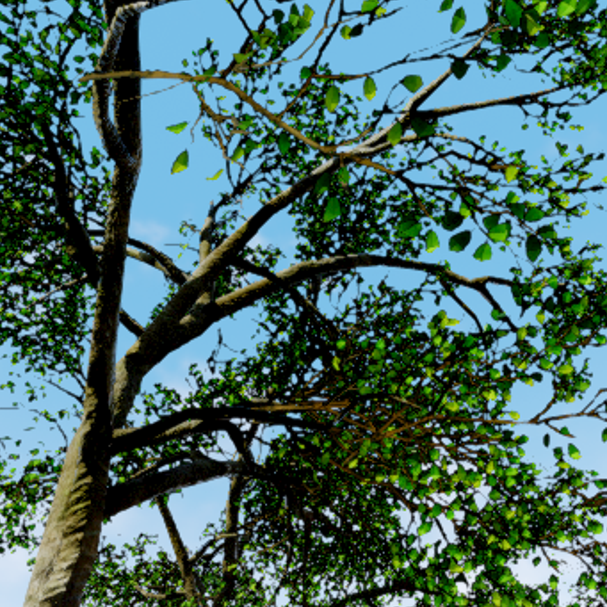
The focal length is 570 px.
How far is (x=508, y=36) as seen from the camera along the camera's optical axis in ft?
9.79

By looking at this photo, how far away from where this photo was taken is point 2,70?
854cm

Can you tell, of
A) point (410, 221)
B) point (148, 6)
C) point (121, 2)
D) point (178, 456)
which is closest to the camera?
point (410, 221)

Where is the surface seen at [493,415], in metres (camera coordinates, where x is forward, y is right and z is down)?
(5.83, 2.08, 1.23)

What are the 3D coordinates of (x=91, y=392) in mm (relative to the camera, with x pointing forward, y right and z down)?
(5670, -1909, 876)

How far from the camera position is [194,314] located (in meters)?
9.06

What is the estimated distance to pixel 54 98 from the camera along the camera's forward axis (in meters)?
8.25

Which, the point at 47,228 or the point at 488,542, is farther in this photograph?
the point at 47,228

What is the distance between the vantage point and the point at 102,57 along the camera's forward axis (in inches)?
159

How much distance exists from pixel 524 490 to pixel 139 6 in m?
4.59

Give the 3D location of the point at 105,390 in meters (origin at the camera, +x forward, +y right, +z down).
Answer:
(5.70, -1.79, 0.87)

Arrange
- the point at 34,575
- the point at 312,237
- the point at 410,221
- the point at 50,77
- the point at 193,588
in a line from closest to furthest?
the point at 410,221
the point at 34,575
the point at 50,77
the point at 312,237
the point at 193,588

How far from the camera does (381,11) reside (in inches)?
147

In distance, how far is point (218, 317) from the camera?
9.34 metres

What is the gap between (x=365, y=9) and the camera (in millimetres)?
2959

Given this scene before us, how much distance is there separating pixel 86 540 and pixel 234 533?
10.2 m

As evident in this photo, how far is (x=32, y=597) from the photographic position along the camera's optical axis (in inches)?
214

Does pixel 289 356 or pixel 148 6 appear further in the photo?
pixel 289 356

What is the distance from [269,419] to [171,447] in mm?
11170

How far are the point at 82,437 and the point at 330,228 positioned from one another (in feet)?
25.4

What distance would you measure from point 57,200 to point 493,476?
21.9 ft

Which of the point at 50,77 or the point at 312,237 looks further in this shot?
the point at 312,237

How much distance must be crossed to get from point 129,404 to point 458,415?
3948mm
